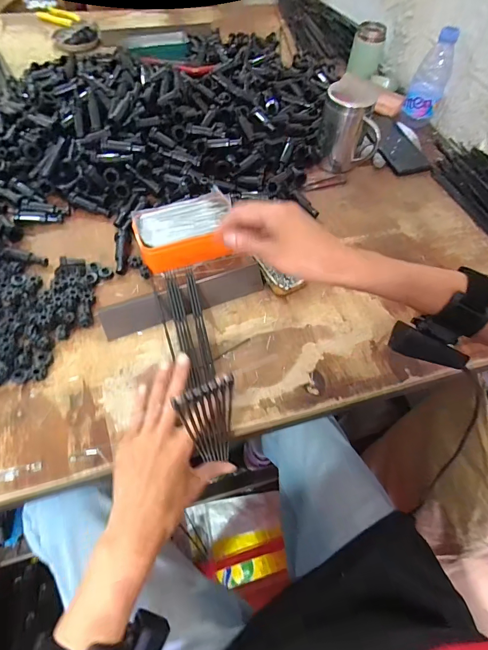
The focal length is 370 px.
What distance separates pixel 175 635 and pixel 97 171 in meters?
0.62

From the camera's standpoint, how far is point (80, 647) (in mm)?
271

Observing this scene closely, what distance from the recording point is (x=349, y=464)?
1.926 ft

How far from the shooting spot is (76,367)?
43.9cm

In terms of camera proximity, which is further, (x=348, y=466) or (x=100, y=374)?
(x=348, y=466)

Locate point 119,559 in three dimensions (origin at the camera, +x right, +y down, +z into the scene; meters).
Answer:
(-0.103, 0.194, 0.303)

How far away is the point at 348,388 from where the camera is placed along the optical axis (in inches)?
17.62

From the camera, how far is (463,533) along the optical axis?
23.27 inches

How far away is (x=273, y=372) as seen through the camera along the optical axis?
45.4 cm

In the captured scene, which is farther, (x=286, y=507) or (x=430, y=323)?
(x=286, y=507)

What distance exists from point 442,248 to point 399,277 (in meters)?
0.34

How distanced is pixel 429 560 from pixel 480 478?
0.14 meters

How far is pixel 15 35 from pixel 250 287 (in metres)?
0.95

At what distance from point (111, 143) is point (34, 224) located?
173 mm

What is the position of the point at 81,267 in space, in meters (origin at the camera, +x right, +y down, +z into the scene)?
(-0.228, -0.081, 0.513)

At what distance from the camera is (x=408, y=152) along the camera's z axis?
2.658 feet

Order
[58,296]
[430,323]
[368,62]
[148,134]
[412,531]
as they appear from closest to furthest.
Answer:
[430,323] → [58,296] → [412,531] → [148,134] → [368,62]

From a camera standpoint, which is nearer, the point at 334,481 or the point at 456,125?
the point at 334,481

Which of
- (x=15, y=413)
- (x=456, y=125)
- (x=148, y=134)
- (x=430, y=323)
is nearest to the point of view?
(x=430, y=323)

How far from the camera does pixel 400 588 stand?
0.45 m

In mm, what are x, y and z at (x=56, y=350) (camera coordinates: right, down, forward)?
(-230, 32, 447)

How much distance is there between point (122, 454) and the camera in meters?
0.37

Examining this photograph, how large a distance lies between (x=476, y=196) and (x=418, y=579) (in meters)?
0.62
